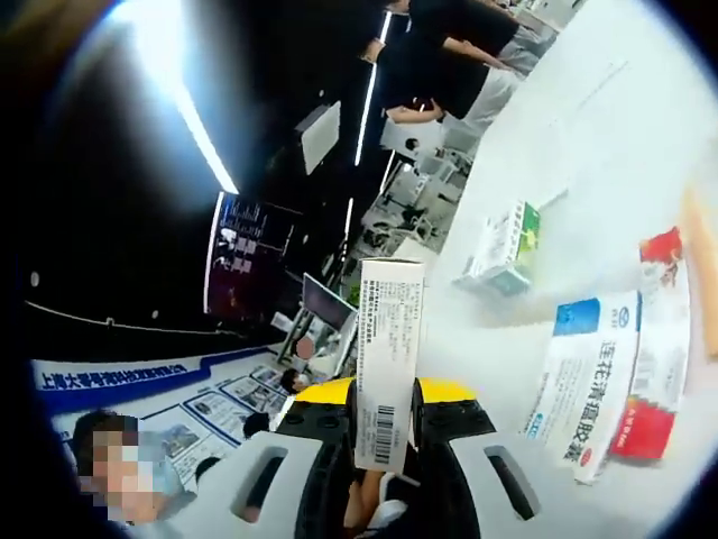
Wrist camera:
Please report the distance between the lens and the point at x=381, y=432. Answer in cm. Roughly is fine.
10

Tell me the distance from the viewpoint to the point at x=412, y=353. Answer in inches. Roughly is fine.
4

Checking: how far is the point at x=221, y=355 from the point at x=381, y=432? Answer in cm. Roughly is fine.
364

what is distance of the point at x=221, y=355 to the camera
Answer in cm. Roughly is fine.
270

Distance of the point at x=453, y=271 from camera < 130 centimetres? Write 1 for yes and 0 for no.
1

